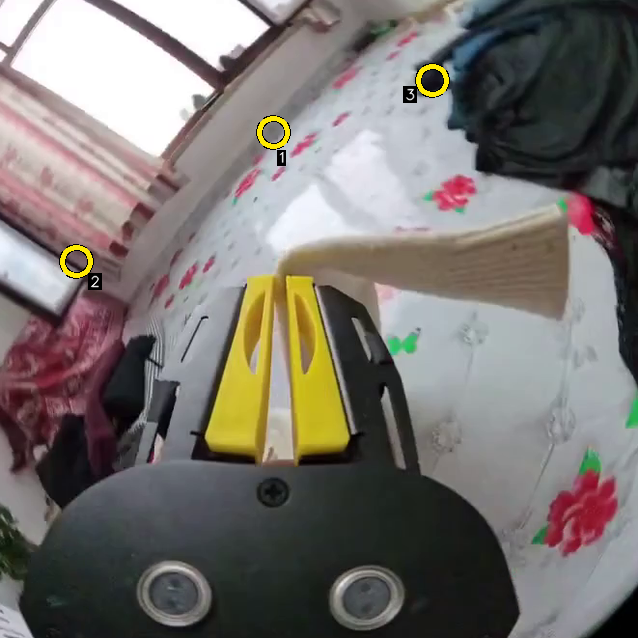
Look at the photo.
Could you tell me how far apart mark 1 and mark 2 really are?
around 152 centimeters

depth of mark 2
around 125 centimeters

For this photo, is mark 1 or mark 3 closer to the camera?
mark 3

